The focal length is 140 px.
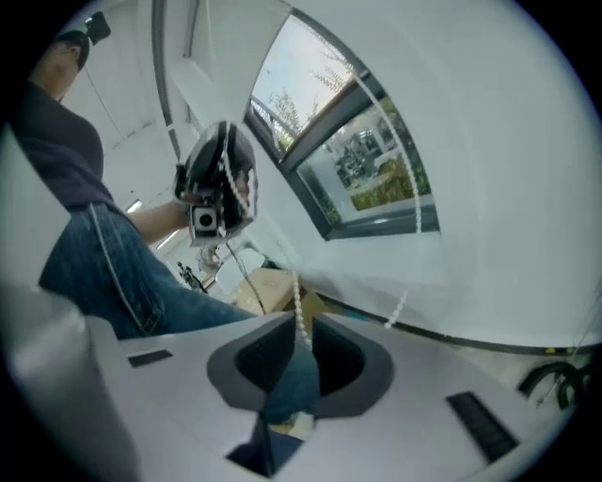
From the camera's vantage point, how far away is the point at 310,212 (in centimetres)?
99.4

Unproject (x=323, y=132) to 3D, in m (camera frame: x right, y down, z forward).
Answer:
(0.095, -0.516, 0.560)

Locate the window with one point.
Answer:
(367, 159)

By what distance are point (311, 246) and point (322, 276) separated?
0.733 feet

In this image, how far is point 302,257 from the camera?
947 mm

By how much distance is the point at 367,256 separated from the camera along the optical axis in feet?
2.19

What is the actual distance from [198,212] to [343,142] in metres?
0.84

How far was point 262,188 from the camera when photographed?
815 mm

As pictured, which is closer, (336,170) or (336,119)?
(336,119)

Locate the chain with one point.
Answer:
(296, 297)

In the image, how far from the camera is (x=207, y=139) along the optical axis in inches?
4.12

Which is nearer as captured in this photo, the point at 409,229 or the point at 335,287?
the point at 409,229

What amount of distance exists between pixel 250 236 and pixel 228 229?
5.667 feet

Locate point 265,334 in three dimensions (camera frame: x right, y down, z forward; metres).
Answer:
(-0.021, 0.052, 0.071)

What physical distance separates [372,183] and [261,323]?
2.972ft

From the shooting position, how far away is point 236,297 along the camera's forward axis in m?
0.91

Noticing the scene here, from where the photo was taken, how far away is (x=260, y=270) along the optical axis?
1.03m

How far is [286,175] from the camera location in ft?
2.96

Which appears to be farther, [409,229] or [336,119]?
[409,229]
